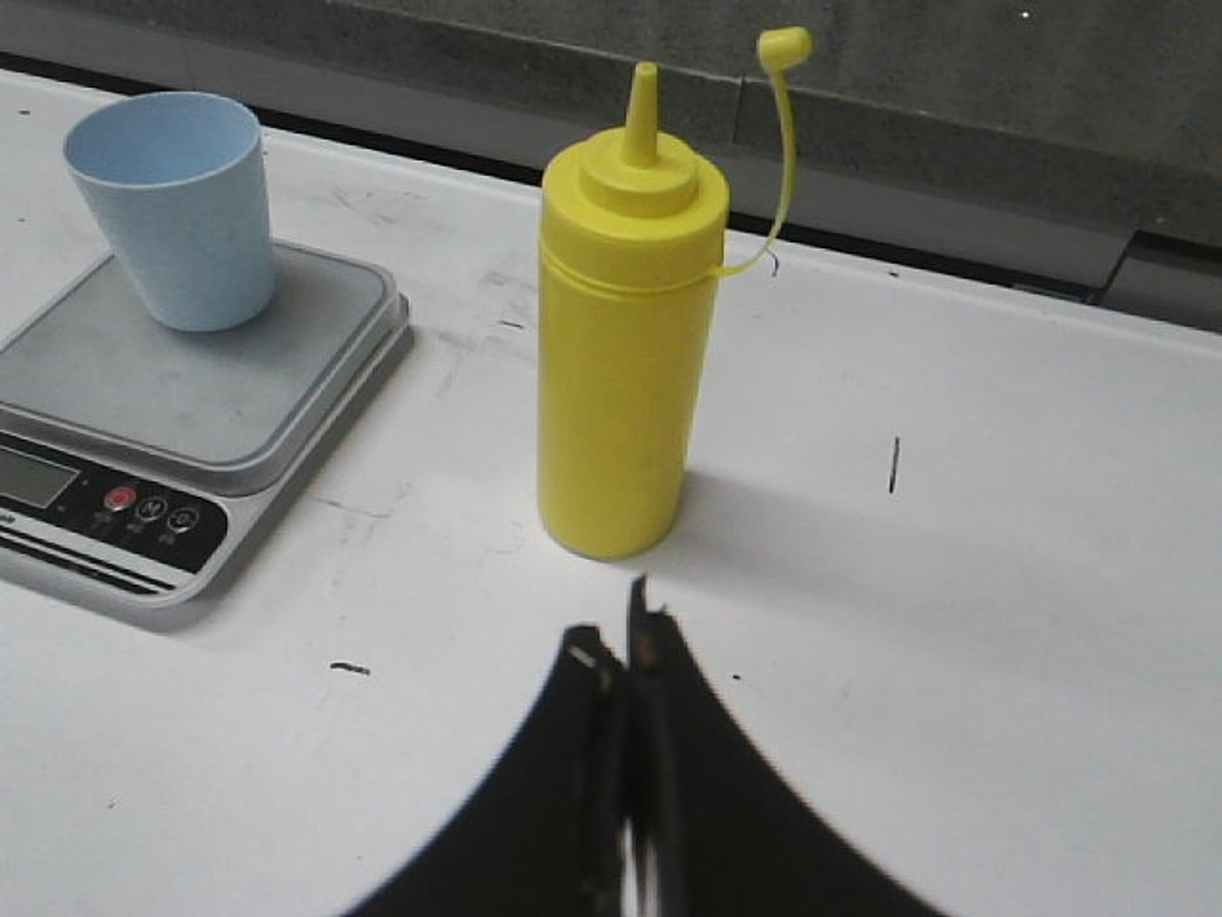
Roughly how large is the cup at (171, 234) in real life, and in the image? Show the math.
True size: about 10.0 cm
Edge pixels: (157, 94), (181, 330)
Size in pixels = sqrt((181 - 157)^2 + (330 - 94)^2) = 237 px
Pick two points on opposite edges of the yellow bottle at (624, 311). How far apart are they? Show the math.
True size: about 5.8 cm
Edge pixels: (541, 311), (711, 311)
Size in pixels = 711 - 541 = 170 px
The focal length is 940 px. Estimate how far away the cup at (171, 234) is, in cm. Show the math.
Depth = focal length * true size / size in pixels = 940 * 10.0 / 237 = 39.7 cm
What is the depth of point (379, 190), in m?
0.584
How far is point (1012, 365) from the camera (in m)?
0.509
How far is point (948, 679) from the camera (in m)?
0.374
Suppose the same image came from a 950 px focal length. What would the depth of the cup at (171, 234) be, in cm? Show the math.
Depth = focal length * true size / size in pixels = 950 * 10.0 / 237 = 40.1 cm
